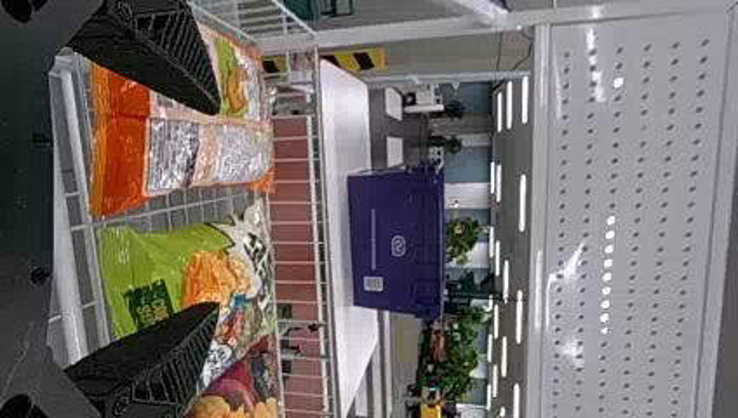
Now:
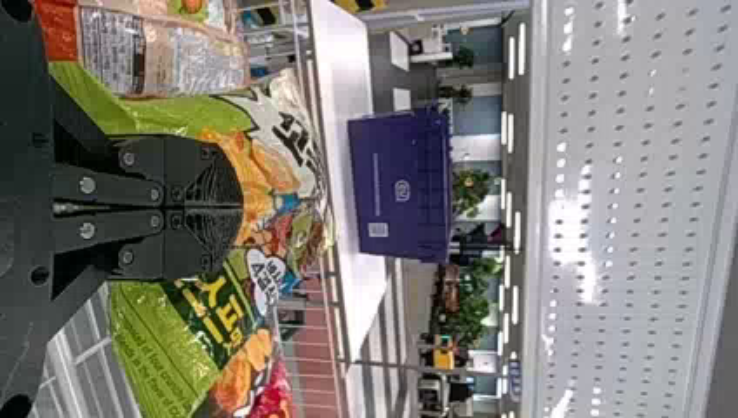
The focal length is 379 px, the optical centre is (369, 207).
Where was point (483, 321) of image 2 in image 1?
[471, 373]
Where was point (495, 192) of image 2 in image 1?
[483, 240]
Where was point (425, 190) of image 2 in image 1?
[421, 246]
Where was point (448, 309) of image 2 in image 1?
[435, 359]
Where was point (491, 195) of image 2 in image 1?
[480, 243]
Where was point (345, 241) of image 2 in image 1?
[340, 293]
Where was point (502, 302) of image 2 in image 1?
[490, 352]
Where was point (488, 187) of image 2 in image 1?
[477, 235]
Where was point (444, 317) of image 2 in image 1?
[432, 368]
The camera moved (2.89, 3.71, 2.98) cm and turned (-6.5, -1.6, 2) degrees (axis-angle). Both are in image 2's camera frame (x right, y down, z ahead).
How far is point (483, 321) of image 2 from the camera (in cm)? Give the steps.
Same point in image 1: (471, 373)
Lens distortion: small
Without the rotation = (471, 373) rotated by (6.5, 1.6, -2) degrees = (483, 321)
Parallax in x = 483 − 483 = 0 px, too small to triangulate
Estimated depth ≈ 879.5 cm
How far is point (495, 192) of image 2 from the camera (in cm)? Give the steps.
Same point in image 1: (483, 240)
Lens distortion: small
Without the rotation = (483, 240) rotated by (6.5, 1.6, -2) degrees = (495, 193)
Parallax in y = 193 − 192 = 1 px, too small to triangulate
Estimated depth ≈ 885.9 cm
